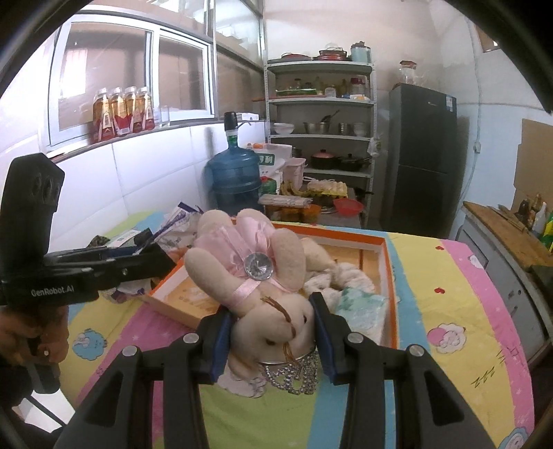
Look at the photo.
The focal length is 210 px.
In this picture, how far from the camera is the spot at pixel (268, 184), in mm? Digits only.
1282
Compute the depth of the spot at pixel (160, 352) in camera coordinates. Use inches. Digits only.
2.8
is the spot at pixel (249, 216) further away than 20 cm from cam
no
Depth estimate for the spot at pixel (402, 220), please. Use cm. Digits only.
168.3
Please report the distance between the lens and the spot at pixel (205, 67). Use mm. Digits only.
938
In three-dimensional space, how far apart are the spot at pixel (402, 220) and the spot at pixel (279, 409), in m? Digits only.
1.965
